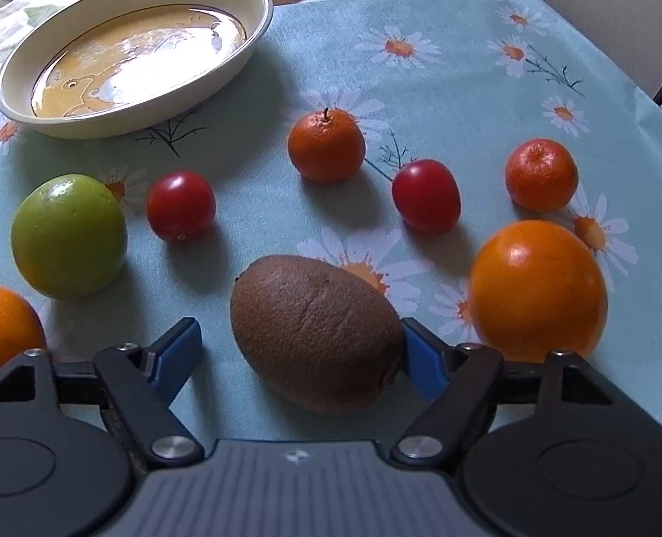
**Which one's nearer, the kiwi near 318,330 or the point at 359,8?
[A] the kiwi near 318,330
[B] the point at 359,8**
[A] the kiwi near 318,330

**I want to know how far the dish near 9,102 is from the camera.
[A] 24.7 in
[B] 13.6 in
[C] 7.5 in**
[C] 7.5 in

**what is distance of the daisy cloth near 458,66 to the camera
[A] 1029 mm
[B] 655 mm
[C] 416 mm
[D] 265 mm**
[D] 265 mm

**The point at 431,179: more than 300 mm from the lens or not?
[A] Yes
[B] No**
[B] No

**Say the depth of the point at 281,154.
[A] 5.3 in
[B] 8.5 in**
[B] 8.5 in

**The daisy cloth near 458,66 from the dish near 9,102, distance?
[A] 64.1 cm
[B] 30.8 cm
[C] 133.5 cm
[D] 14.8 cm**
[B] 30.8 cm

